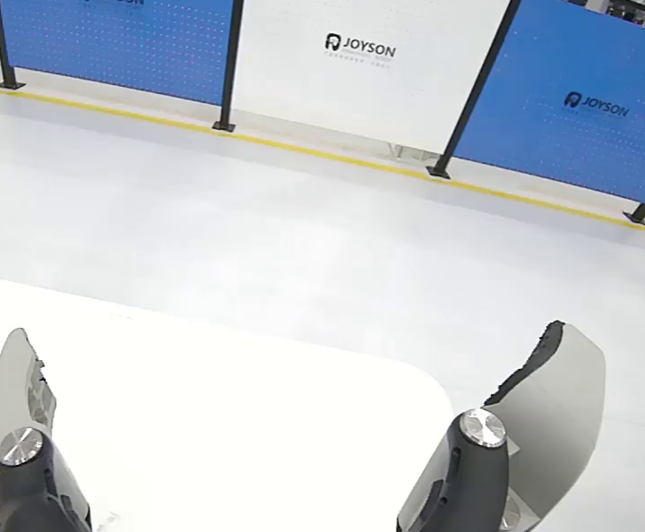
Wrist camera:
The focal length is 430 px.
(1) distance the surface at (x=167, y=1) and the surface at (x=394, y=250)
[metres] Just the number.
Solution: 1.79
(2) ok so the surface at (x=364, y=251) and the surface at (x=363, y=124), which one is further away from the camera in this shot
Solution: surface at (x=363, y=124)
(3) Say the depth of the surface at (x=394, y=250). [metres] Just the number.
Solution: 2.01
(4) How far does the camera sit from the surface at (x=103, y=527), in metres? Just the number.
Solution: 0.28
(5) distance from camera to the surface at (x=167, y=1), in metres? Just the number.
Solution: 2.26
